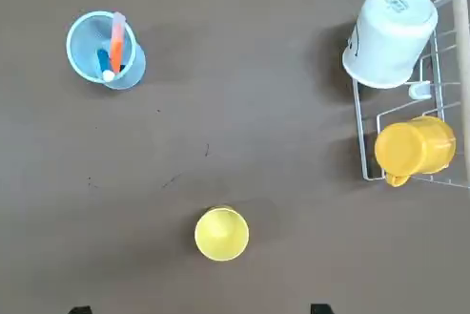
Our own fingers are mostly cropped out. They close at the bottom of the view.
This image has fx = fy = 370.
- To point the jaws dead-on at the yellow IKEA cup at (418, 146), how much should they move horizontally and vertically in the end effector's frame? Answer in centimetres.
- 23.2 centimetres to the right, then 5.8 centimetres up
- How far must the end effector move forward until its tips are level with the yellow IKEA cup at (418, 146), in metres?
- 0.281 metres
